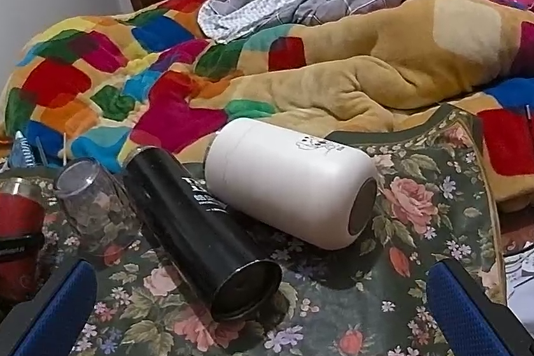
- Which horizontal direction in the image must a gripper holding the long black flask at (200, 228) go to deliver it to the squat white flask at (293, 190), right or left?
= right
- Looking from the camera, where would a wedge on the long black flask at (200, 228) stop it from drifting sideways into the squat white flask at (293, 190), left or right?
= right
